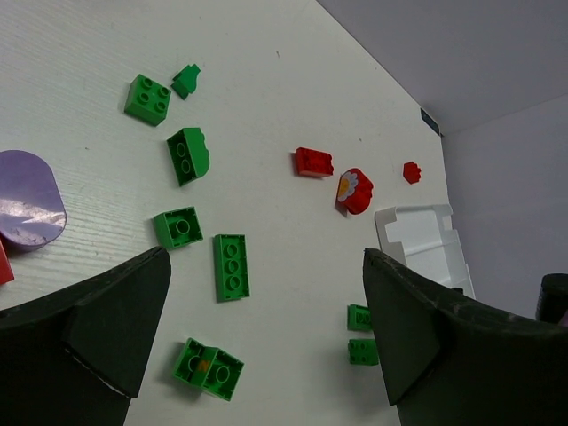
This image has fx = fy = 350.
Input: Ignoring the half of the frame that the small green lego at 184,84 is in, which half remains to look at, right or left?
1. right
2. left
Output: 1
Input: If the camera swivels sideways, in which direction, right or left, is the small green lego at 184,84 lost before it is ever centred?
1. left
2. right
Output: 2
Input: Scanning this photo from bottom to top, which do you reach first, the small green lego at 184,84 or the green brick at 232,272?
1. the small green lego
2. the green brick
Output: 2
